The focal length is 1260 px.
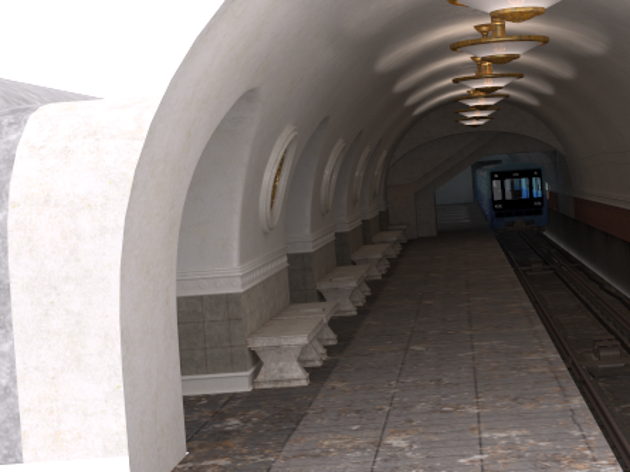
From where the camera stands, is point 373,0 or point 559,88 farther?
point 559,88

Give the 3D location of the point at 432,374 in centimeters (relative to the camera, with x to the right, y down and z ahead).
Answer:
(117, 138, 1253)

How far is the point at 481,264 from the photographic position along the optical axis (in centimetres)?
2618

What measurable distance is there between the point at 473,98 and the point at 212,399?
10.9 meters

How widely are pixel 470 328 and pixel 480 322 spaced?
537 millimetres

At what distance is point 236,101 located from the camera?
37.5 feet

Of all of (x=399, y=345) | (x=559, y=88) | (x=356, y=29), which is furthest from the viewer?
(x=559, y=88)

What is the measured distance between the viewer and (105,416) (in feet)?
32.5

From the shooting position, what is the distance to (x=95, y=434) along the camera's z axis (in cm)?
992

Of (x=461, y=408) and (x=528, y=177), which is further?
(x=528, y=177)

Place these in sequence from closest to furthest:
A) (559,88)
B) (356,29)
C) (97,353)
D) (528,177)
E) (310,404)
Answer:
1. (97,353)
2. (310,404)
3. (356,29)
4. (559,88)
5. (528,177)

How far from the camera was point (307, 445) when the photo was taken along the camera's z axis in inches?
382

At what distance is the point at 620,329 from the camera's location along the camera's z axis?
2149 centimetres

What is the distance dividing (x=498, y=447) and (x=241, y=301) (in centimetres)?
406

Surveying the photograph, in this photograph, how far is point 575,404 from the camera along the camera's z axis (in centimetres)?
1038

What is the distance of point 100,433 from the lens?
992 centimetres

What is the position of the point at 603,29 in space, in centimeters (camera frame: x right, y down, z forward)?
(361, -259, 1545)

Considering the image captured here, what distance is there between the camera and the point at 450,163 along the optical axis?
125ft

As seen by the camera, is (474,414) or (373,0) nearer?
(474,414)

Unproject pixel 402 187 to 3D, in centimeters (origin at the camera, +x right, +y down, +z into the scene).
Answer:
(267, -148, 3838)

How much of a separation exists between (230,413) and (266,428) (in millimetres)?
929

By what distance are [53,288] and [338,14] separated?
3.67 m

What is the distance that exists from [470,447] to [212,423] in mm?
2721
